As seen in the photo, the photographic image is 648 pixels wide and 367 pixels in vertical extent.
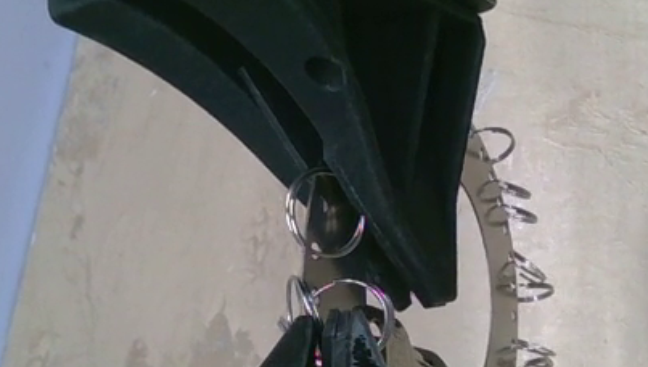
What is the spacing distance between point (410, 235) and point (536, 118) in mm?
233

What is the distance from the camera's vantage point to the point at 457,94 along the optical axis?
18.9 cm

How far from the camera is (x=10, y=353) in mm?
625

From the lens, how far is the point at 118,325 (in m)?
0.545

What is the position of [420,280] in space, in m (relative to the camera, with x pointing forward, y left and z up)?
(0.183, -0.026, -0.026)

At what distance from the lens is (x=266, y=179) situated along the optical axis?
19.63 inches

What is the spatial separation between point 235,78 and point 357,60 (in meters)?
0.031

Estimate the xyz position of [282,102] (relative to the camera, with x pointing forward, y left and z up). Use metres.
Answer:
(0.165, 0.009, 0.019)

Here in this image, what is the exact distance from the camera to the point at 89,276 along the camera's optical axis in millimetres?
591

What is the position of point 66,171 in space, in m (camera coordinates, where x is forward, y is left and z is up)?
(0.669, 0.242, 0.011)

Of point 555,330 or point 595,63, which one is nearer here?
point 555,330

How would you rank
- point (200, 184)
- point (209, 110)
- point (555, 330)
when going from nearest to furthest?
1. point (209, 110)
2. point (555, 330)
3. point (200, 184)

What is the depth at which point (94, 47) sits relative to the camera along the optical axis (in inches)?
28.14

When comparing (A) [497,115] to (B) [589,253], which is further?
(A) [497,115]

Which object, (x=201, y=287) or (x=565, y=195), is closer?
(x=565, y=195)

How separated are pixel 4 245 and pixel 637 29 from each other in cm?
59.7

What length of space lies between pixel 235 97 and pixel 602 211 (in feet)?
0.798

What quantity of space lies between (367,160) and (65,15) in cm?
7.1

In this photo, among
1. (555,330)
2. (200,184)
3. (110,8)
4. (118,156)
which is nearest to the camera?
(110,8)

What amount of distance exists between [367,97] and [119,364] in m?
0.425

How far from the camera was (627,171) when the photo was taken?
0.340m

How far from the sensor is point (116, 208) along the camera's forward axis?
0.600 meters

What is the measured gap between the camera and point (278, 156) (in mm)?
172
